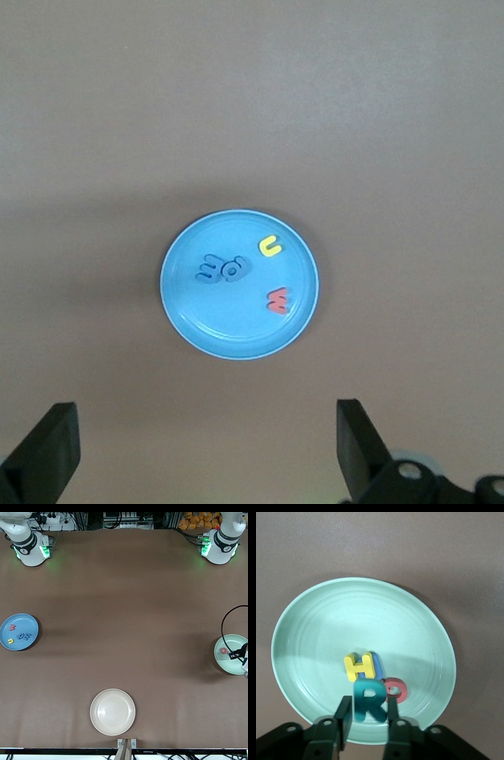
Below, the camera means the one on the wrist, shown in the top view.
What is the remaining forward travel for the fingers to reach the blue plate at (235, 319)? 16.2 inches.
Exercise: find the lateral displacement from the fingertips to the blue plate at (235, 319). Right by 0.5 inches.
